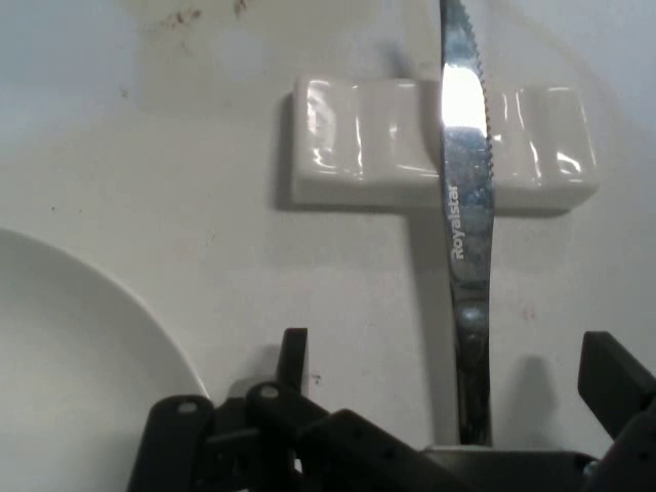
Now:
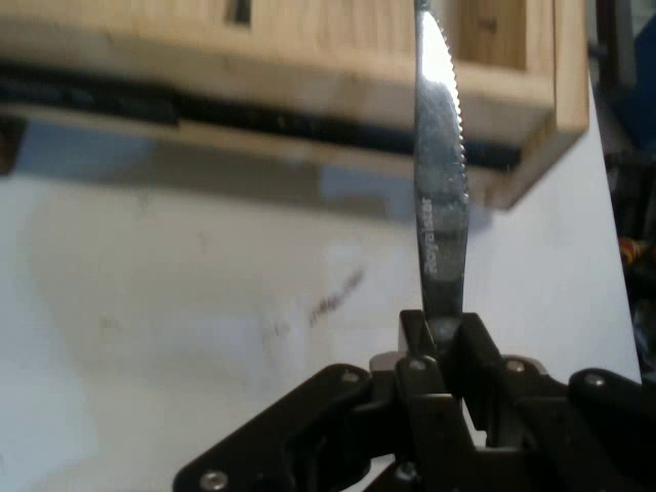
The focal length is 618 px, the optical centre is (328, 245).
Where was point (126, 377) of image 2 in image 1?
out of view
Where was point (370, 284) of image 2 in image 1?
out of view
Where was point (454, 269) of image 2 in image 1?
moved
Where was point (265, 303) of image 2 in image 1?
out of view
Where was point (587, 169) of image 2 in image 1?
out of view
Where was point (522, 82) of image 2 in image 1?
out of view
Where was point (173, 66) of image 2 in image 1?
out of view
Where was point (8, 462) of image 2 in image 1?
out of view
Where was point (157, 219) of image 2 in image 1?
out of view
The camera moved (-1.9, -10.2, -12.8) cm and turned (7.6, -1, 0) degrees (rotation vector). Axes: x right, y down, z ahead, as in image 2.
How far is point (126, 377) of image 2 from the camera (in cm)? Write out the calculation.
In image 1: out of view, so can't triangulate
Estimated depth ~ 34.7 cm
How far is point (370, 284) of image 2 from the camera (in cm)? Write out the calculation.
In image 1: out of view, so can't triangulate
Estimated depth ~ 38.4 cm
